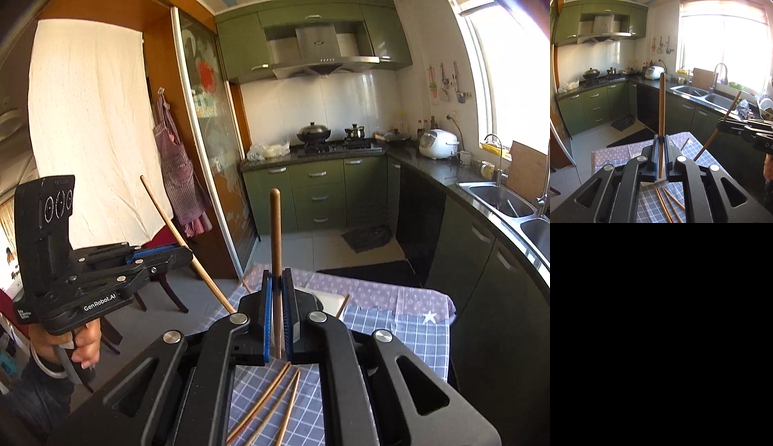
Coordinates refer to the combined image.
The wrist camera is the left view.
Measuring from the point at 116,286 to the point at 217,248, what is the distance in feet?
4.962

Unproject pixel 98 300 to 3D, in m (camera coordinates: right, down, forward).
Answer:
(-0.116, 0.049, 0.098)

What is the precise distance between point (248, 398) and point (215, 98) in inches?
71.02

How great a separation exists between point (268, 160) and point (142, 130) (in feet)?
3.675

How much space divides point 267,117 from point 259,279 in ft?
6.310

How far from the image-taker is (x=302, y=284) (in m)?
0.579

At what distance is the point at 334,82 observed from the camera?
176.1 cm

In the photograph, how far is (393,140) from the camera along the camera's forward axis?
1.582 m

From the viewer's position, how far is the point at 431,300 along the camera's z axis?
0.403 meters

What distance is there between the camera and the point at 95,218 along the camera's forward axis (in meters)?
0.736

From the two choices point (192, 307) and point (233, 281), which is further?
point (233, 281)

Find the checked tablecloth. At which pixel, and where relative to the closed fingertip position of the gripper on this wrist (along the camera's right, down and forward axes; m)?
(399,329), offset (0.282, 0.194, 0.244)

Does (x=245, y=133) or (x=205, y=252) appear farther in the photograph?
(x=245, y=133)

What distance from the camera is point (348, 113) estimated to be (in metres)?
1.896

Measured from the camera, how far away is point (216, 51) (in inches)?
54.75

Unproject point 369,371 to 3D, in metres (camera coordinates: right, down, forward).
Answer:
(0.037, 0.055, 0.060)

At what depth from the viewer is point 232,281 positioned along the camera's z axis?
1.713 metres

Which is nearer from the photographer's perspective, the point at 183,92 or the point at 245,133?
the point at 183,92

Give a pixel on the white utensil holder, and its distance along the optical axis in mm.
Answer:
[328, 298], 329 mm
